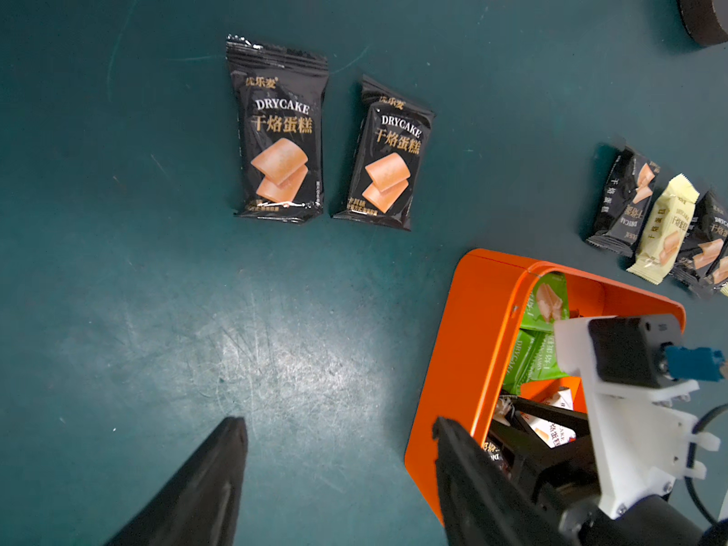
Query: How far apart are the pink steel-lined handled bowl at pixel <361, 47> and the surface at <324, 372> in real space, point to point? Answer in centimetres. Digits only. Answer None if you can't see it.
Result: None
Query: What's the depth to the box at pixel <466, 331>? Answer in centimetres. Digits only. Answer None if you can't see it.
Result: 21.2
